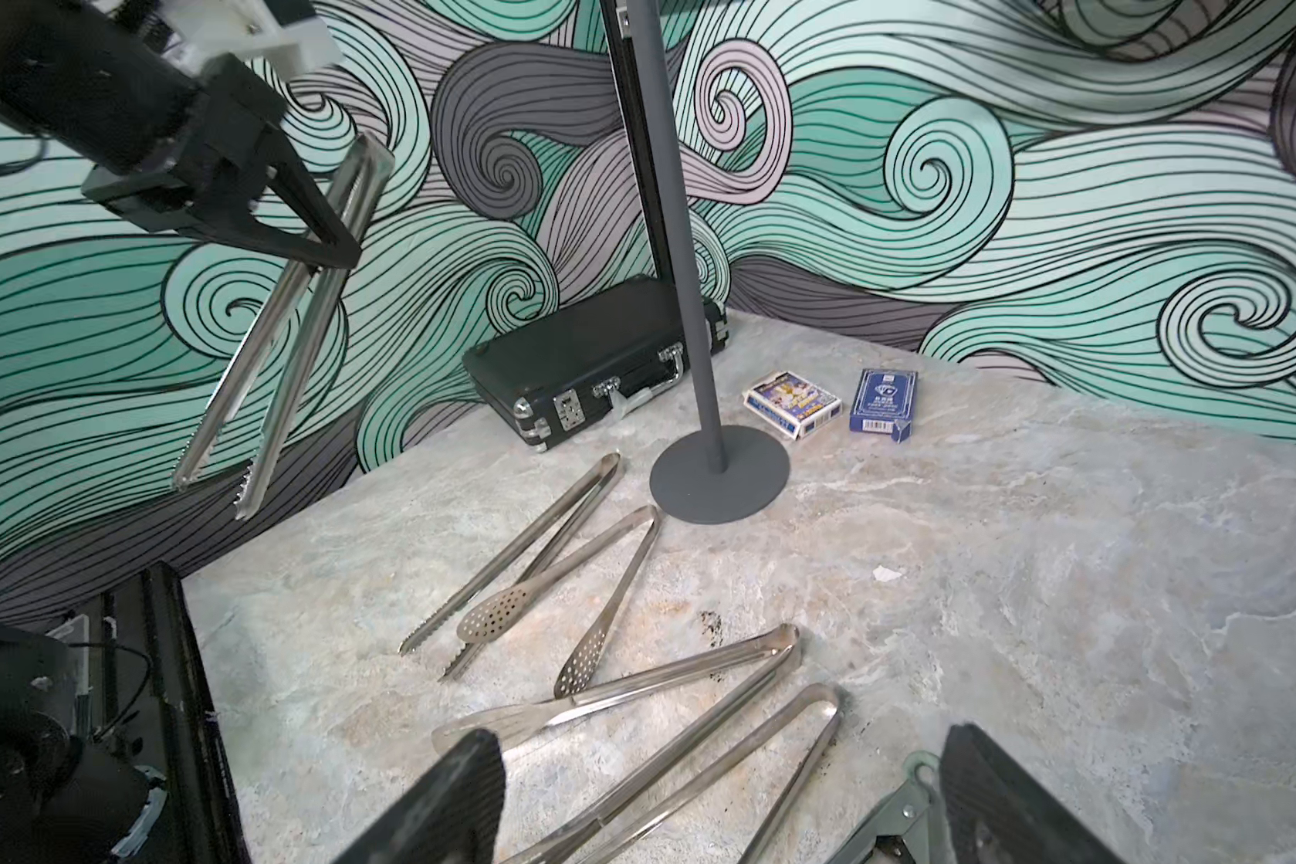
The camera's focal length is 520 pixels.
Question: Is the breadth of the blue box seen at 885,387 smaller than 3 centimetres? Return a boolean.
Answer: false

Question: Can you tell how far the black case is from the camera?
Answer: The black case sits 64.7 centimetres from the camera.

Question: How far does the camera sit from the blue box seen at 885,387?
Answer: Seen from the camera, the blue box seen at 885,387 lies at a depth of 57.1 centimetres.

